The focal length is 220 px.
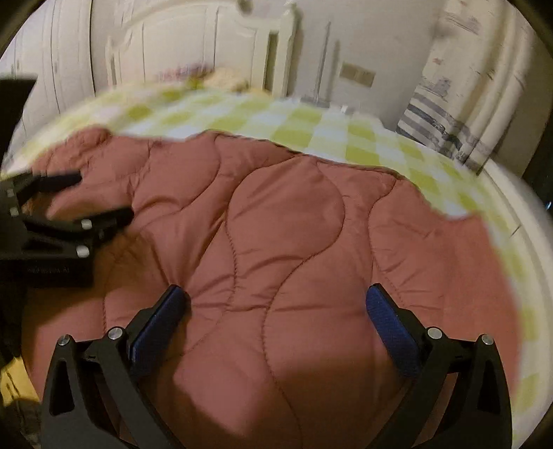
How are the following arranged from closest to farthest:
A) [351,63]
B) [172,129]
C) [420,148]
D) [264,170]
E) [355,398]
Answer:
1. [355,398]
2. [264,170]
3. [172,129]
4. [420,148]
5. [351,63]

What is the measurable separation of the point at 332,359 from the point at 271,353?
0.097ft

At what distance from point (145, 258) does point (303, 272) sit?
99 millimetres

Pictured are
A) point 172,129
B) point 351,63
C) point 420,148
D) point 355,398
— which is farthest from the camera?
point 351,63

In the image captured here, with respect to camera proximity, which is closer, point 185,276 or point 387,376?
point 387,376

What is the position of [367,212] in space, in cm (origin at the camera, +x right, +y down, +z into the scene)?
(7.0, -1.0, 15.6)

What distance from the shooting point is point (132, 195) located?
154 millimetres

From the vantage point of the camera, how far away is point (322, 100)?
1.050 metres

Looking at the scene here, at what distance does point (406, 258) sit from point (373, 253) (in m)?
0.029

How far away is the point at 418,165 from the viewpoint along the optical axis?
1.123ft

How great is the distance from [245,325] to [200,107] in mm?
488

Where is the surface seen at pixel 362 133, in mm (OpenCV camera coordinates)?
(178, -189, 395)

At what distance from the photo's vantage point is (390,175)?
0.183 metres

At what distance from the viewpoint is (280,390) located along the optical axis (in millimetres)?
76

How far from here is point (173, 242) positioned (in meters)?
0.124

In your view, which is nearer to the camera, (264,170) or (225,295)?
(225,295)

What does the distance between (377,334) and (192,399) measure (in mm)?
99

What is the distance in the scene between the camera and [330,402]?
72 mm

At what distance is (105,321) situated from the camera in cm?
8.8

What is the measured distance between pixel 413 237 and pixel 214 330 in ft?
0.510

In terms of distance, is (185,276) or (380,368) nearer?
(380,368)

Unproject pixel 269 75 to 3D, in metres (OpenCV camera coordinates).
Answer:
(-0.040, -0.839, 1.007)

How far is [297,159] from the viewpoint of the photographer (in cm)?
18.3
